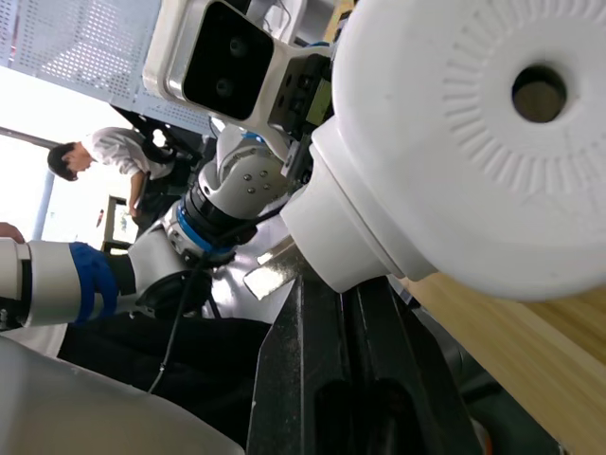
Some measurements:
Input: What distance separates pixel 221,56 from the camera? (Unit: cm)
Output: 14.8
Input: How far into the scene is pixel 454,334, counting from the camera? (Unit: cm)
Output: 29.5
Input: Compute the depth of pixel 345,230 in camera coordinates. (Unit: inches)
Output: 2.6
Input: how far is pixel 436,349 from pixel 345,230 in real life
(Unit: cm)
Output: 2.7
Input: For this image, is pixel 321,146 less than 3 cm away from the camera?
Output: Nope
